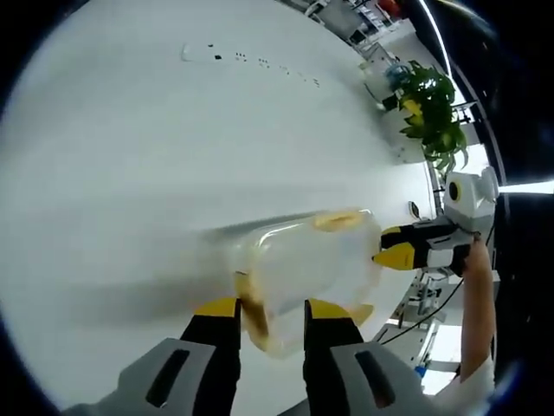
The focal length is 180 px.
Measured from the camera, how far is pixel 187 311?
0.140 meters

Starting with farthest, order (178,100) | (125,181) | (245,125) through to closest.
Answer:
(245,125)
(178,100)
(125,181)

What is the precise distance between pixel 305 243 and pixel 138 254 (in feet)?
0.591

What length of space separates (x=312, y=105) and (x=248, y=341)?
1.183 ft

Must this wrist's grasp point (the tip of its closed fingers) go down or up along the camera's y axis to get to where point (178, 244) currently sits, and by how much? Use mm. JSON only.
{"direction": "up", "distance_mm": 24}

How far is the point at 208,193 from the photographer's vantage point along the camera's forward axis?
167mm

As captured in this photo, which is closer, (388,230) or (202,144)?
(202,144)

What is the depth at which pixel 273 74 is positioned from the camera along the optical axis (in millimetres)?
237

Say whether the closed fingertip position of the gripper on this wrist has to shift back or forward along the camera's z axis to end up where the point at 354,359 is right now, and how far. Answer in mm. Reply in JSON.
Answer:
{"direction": "back", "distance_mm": 79}

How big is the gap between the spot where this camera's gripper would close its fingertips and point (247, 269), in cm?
5.9

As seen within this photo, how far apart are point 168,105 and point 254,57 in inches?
7.16

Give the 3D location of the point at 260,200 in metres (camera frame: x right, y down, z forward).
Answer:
(-0.016, -0.015, 0.198)

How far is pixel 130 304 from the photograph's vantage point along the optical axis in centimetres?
11.0

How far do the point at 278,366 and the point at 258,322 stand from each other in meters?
0.148

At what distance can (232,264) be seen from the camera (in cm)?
17.2

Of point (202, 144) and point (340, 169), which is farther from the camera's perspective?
point (340, 169)

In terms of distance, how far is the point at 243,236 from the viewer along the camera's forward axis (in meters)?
0.182

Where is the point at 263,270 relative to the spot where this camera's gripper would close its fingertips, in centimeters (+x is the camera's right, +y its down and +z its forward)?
(-0.9, 0.7, 5.8)

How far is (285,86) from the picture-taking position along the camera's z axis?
24.7 cm

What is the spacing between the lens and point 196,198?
160mm

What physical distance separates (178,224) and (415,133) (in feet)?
2.024

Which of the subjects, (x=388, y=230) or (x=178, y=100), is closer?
(x=178, y=100)

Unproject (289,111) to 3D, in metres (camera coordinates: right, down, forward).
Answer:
(0.022, -0.154, 0.242)

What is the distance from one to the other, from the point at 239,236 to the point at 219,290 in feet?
0.191

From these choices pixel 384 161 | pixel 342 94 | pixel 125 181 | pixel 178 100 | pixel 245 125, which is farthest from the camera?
pixel 384 161

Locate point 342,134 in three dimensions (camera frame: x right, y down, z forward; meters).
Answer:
(0.131, -0.154, 0.314)

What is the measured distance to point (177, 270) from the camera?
0.142 meters
